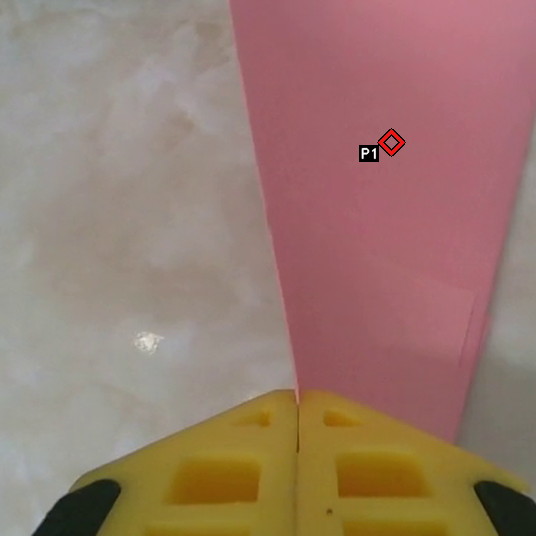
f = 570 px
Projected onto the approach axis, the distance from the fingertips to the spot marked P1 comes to 3.0 in.
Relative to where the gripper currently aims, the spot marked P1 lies 1.0 in to the right and 0.8 in up.
